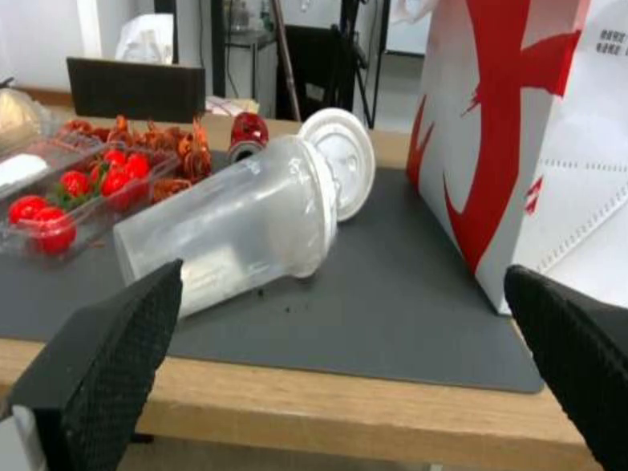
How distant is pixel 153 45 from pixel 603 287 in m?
0.77

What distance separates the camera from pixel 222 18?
4.527ft

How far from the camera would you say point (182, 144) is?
54.3 centimetres

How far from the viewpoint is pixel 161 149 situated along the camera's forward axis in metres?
0.52

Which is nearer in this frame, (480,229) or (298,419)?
(298,419)

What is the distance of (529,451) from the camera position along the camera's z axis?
0.22 m

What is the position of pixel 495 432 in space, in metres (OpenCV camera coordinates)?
(0.104, 0.085, 0.220)

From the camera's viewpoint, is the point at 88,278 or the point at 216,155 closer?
the point at 88,278

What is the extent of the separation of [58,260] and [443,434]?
1.067 ft

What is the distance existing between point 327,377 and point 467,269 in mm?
186

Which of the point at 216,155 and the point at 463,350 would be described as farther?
the point at 216,155

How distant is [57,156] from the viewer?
467 millimetres

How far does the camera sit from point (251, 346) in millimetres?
266

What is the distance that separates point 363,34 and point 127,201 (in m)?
2.39

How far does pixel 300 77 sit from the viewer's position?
2760 mm

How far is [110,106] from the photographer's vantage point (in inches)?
29.20

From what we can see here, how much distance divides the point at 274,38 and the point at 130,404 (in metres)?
2.66

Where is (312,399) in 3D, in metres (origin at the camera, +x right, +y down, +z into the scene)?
(-0.001, 0.075, 0.233)

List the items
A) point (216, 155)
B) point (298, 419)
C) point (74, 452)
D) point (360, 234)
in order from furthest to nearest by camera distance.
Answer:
point (216, 155) > point (360, 234) > point (298, 419) > point (74, 452)

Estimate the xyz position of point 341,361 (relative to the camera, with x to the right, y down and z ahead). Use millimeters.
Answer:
(18, 63, 258)

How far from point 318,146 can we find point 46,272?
26.8cm

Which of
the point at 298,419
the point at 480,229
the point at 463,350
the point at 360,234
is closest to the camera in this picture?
the point at 298,419

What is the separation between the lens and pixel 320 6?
2686mm
